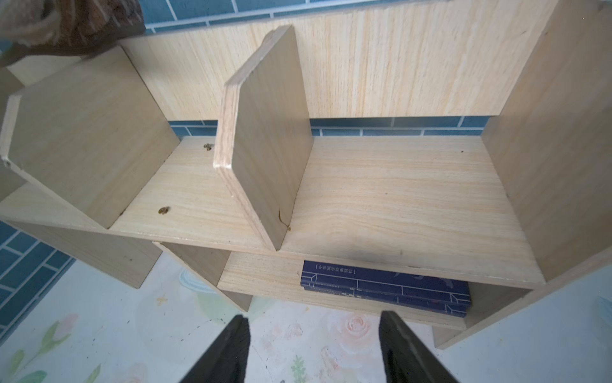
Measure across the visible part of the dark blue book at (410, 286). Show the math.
Real size: about 19.0 cm
Opposite edges: (302, 272), (469, 294)
Apparent size = sqrt((469 - 302)^2 + (294 - 272)^2) = 168 px
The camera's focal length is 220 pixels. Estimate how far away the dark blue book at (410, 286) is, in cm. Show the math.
Distance = focal length * real size / apparent size = 220 * 19.0 / 168 = 24.9 cm
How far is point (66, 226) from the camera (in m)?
0.237
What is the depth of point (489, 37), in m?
0.164
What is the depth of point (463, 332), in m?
0.247
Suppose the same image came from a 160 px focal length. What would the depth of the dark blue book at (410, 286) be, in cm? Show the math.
Distance = focal length * real size / apparent size = 160 * 19.0 / 168 = 18.1 cm
